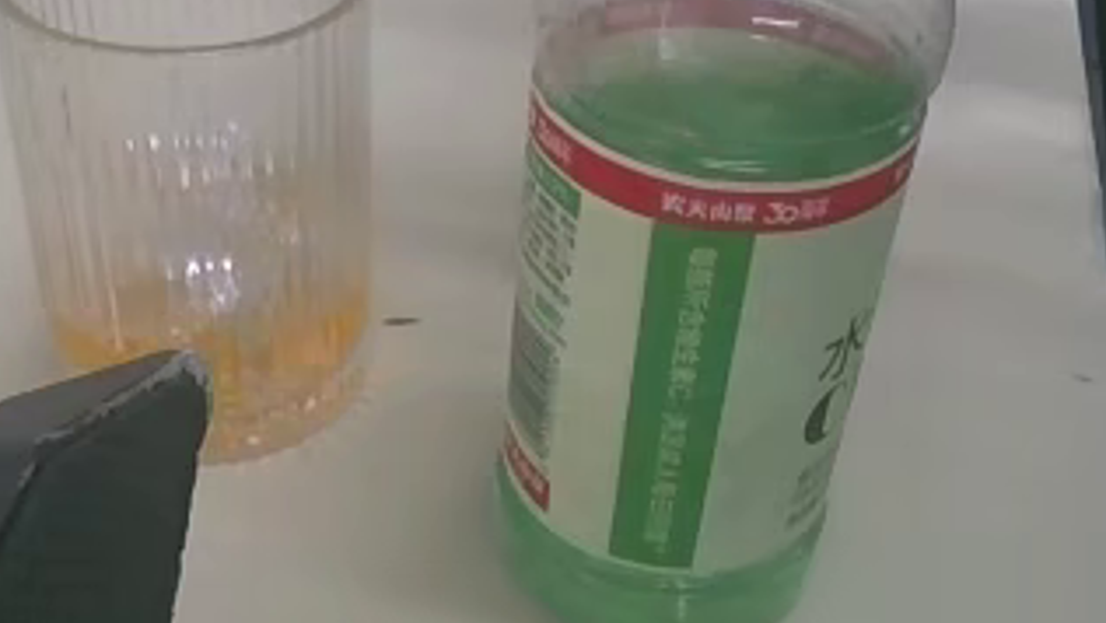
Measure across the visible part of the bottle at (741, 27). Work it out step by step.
Physical size: about 6.1 cm
Opposite edges: (538, 11), (950, 44)
Apparent size = sqrt((950 - 538)^2 + (44 - 11)^2) = 413 px
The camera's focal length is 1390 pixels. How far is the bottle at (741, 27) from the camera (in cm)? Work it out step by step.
Depth = focal length * physical size / apparent size = 1390 * 6.1 / 413 = 20.5 cm
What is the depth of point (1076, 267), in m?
0.347
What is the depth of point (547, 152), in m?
0.210
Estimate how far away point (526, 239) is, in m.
0.224
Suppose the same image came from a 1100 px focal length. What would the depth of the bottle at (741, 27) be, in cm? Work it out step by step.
Depth = focal length * physical size / apparent size = 1100 * 6.1 / 413 = 16.2 cm
